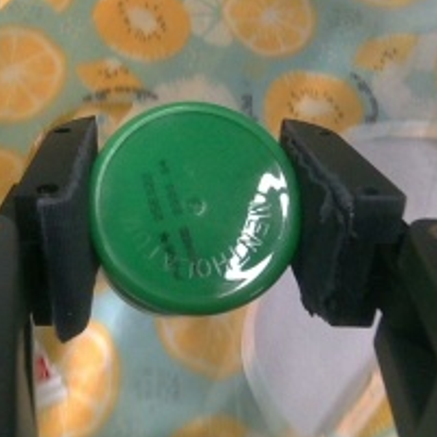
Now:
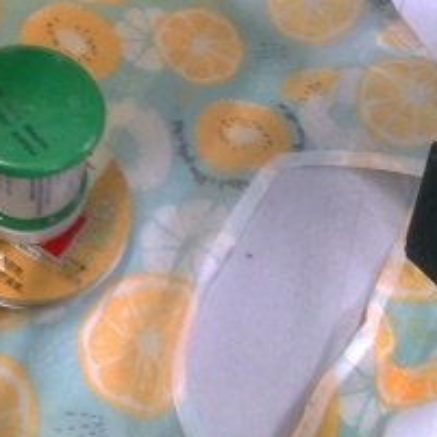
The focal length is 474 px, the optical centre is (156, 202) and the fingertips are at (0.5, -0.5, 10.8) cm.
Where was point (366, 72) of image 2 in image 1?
out of view
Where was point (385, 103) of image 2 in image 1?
out of view
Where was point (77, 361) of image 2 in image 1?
[154, 327]
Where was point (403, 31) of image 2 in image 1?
out of view
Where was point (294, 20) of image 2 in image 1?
out of view
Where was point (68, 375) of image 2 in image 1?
[146, 338]
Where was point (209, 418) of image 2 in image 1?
[277, 381]
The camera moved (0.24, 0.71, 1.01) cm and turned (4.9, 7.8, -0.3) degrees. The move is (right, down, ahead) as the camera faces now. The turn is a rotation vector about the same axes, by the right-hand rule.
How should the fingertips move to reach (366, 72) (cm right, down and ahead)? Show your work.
Match in image 1: out of view, so can't triangulate
Depth ≈ 23.6 cm
Right of the camera = (x - centre x) * depth / focal length = (366 - 156) * 23.6 / 474 = 10.5 cm
Down from the camera = (y - centre y) * depth / focal length = (72 - 202) * 23.6 / 474 = -6.5 cm
From the fingertips = (right, down, depth) - fingertips = (10.5, -6.5, 23.6) - (0.5, -0.5, 10.8) = (10.0, -6.0, 12.8) cm
Is that point where the fingertips would close? no
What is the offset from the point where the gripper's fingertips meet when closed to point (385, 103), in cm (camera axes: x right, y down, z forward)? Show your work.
Match in image 1: out of view, so can't triangulate
Depth ≈ 22.8 cm
Right of the camera = (x - centre x) * depth / focal length = (385 - 156) * 22.8 / 474 = 11.0 cm
Down from the camera = (y - centre y) * depth / focal length = (103 - 202) * 22.8 / 474 = -4.8 cm
From the fingertips = (right, down, depth) - fingertips = (11.0, -4.8, 22.8) - (0.5, -0.5, 10.8) = (10.5, -4.3, 12.0) cm
Is that point where the fingertips would close? no
